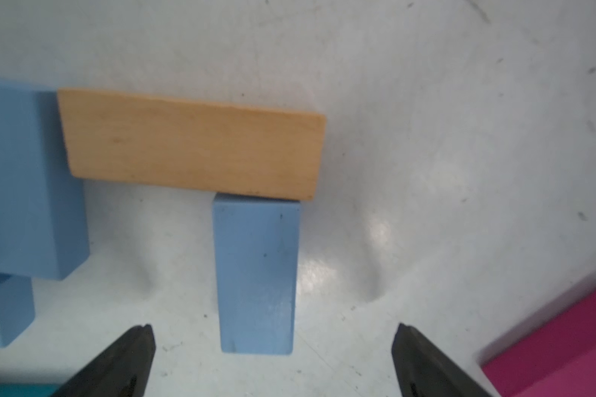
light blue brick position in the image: x=256, y=271
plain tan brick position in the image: x=191, y=144
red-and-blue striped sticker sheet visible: No.
